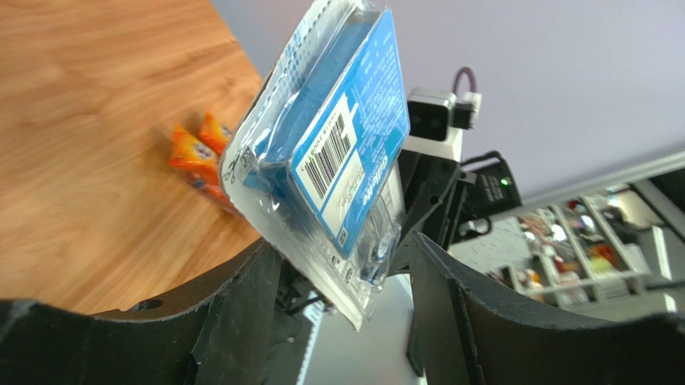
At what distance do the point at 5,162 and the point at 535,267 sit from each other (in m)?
4.71

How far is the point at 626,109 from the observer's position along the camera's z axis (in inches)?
24.88

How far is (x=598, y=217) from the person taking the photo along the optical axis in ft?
13.54

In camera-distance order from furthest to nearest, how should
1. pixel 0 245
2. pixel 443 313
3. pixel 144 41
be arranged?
pixel 144 41 → pixel 0 245 → pixel 443 313

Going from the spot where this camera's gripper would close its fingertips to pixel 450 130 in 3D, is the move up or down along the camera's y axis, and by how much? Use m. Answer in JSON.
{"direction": "up", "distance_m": 0.078}

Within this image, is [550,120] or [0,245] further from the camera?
[550,120]

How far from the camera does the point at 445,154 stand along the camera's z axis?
12.35 inches

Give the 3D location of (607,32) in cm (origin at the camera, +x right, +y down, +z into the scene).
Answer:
(42.6, -26.8, 56.2)

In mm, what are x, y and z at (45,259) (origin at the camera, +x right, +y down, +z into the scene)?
(-246, 52, 280)

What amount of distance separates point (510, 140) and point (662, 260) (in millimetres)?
4347

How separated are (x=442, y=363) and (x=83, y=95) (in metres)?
0.42

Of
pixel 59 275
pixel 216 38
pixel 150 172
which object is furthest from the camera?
pixel 216 38

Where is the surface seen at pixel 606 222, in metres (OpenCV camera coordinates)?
(3.052, 0.316, 4.049)

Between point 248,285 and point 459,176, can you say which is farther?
point 459,176

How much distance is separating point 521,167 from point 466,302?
0.76m

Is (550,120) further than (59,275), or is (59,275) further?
(550,120)

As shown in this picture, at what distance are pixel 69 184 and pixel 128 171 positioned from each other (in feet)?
0.20

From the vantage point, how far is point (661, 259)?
370.2 centimetres

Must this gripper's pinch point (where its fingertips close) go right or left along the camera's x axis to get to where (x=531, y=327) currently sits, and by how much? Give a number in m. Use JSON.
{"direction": "right", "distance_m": 0.028}

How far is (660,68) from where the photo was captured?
582 mm

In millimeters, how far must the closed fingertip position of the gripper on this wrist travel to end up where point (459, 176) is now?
190

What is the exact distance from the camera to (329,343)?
0.56 m

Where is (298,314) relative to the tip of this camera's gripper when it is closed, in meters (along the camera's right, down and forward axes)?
(-0.072, 0.156, 0.364)

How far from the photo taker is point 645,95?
24.14 inches

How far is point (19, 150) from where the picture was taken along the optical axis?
0.950 feet

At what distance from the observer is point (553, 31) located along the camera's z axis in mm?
576

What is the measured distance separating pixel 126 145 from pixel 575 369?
43.3cm
